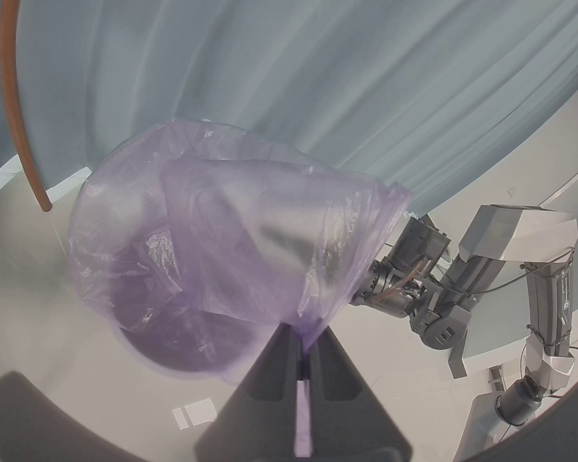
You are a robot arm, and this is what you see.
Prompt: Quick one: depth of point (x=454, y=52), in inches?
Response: That's 13.2 in.

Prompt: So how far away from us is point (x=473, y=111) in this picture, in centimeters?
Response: I'd estimate 57.8 cm.

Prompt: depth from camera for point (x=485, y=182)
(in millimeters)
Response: Somewhere near 1366 mm.

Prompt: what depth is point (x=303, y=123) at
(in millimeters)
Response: The depth is 476 mm.

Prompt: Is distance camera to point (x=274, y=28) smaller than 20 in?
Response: yes

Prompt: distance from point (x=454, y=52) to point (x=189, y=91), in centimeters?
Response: Roughly 66.2 cm.

